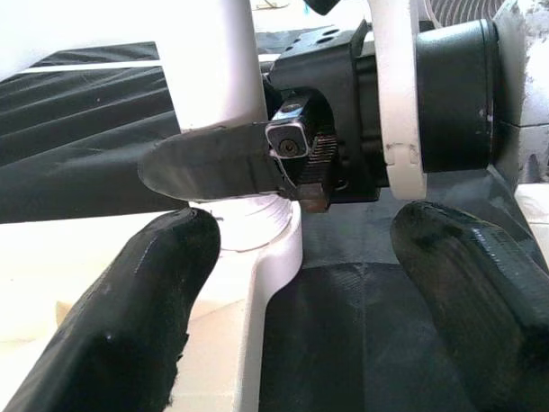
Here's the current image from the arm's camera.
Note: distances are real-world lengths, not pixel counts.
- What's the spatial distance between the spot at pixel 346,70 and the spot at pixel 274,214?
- The Euclidean distance from the spot at pixel 346,70 to the spot at pixel 274,214 measures 11.4 centimeters.
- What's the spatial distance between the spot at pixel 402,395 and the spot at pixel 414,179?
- The Euclidean distance from the spot at pixel 402,395 to the spot at pixel 414,179 measures 12.6 centimeters.
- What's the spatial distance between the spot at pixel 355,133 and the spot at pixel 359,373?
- The Euclidean distance from the spot at pixel 355,133 to the spot at pixel 359,373 measures 13.9 centimeters.
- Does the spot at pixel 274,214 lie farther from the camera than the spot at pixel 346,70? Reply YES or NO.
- YES.
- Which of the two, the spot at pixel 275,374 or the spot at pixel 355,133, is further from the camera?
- Between the spot at pixel 355,133 and the spot at pixel 275,374, the one that lies farther from the camera is the spot at pixel 275,374.
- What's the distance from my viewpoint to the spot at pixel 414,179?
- As far as I can tell, the spot at pixel 414,179 is 10.7 centimeters from the camera.
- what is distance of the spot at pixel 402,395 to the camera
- Measured from the camera, the spot at pixel 402,395 is 17.8 centimeters away.
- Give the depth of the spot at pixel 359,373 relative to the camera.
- The distance from the camera to the spot at pixel 359,373 is 19.0 centimeters.
